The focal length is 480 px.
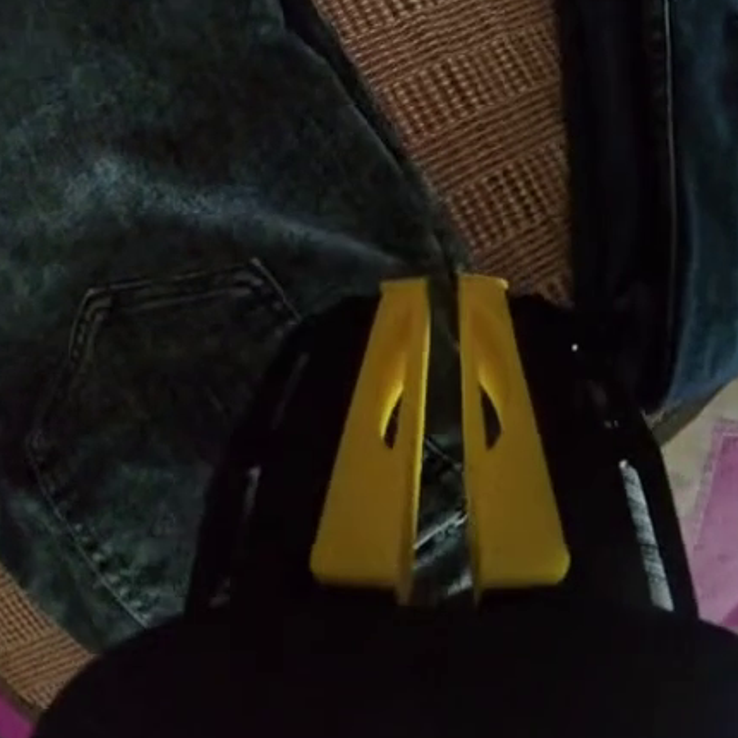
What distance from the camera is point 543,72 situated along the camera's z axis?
0.806 feet

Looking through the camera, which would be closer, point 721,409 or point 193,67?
point 193,67

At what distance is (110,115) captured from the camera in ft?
0.730

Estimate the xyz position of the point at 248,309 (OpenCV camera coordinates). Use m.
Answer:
(-0.061, -0.028, 0.242)

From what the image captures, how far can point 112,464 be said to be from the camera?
249mm

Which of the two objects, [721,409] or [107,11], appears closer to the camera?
[107,11]

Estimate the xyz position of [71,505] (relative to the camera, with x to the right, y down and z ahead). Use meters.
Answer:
(-0.167, 0.080, 0.246)

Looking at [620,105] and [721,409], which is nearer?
[620,105]

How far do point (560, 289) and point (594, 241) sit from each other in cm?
3.5

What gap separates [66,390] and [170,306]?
0.077 m

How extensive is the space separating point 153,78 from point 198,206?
0.254 feet

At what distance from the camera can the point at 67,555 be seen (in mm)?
246

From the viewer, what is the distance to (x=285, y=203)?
0.235 m

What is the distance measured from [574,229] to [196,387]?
226mm

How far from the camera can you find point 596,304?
0.831 feet

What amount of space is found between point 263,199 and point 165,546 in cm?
19.1

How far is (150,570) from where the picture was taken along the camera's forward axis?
0.255 meters

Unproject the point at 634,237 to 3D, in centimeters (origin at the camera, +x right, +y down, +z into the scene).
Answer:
(14.5, -7.0, 23.3)

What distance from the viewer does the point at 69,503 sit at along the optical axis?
0.808 feet

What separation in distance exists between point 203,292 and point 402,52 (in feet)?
0.564

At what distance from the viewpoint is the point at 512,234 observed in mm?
258
